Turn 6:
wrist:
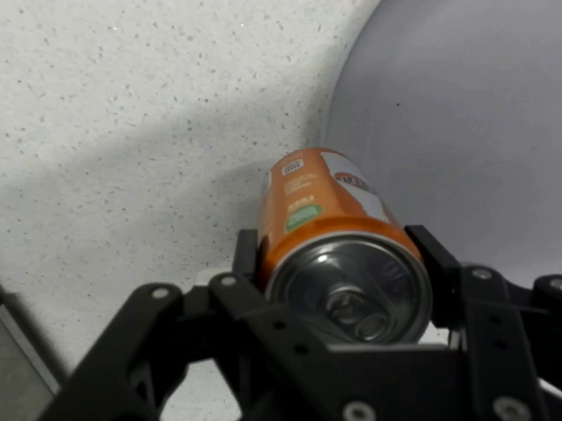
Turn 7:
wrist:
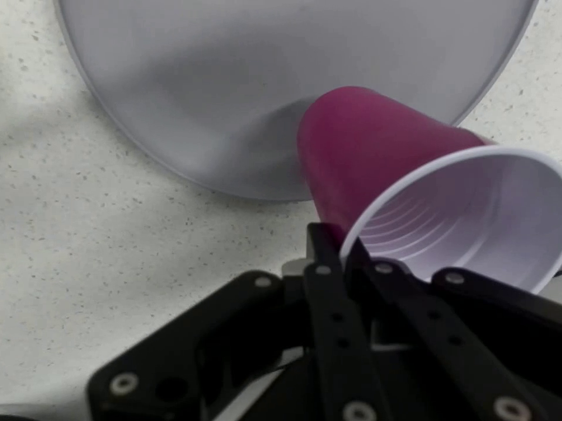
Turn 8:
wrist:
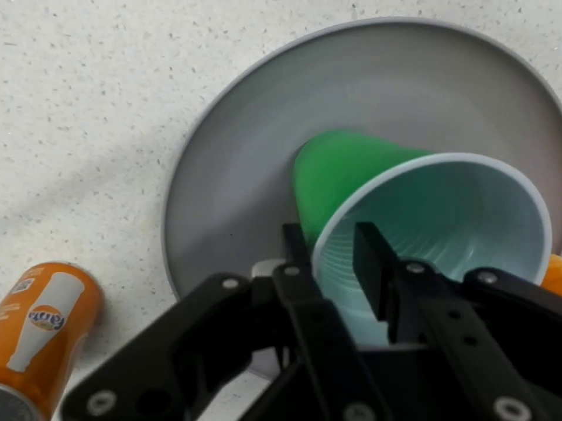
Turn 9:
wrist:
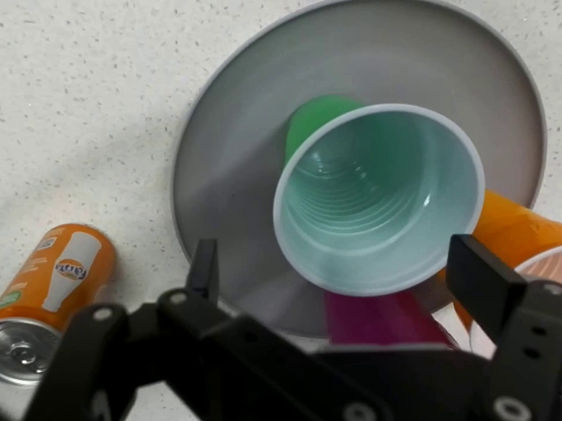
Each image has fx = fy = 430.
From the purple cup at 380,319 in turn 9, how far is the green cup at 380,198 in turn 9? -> 0.073 m.
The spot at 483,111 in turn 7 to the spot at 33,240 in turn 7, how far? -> 0.338 m.
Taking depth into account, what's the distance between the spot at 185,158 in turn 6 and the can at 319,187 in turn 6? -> 0.132 m.
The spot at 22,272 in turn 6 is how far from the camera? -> 0.311 m.
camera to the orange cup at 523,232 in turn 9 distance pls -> 0.234 m.
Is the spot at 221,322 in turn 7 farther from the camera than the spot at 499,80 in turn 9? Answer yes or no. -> No.
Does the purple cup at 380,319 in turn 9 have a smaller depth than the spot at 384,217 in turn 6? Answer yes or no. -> No.
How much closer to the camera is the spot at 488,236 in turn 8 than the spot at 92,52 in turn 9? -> 0.064 m.
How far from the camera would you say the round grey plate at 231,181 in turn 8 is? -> 0.267 m.
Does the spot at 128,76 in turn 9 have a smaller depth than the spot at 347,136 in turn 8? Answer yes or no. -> No.
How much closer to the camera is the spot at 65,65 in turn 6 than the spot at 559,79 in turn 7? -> 0.069 m.
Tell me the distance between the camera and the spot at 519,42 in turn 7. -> 0.268 m.
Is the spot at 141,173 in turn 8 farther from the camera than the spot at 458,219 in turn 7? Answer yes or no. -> Yes.
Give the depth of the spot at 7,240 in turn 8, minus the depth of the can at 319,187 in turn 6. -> 0.105 m.
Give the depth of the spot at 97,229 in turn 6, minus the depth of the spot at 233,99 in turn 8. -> 0.053 m.
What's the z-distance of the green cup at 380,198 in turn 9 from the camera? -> 0.266 m.
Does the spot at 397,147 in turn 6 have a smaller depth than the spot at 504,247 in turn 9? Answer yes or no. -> No.
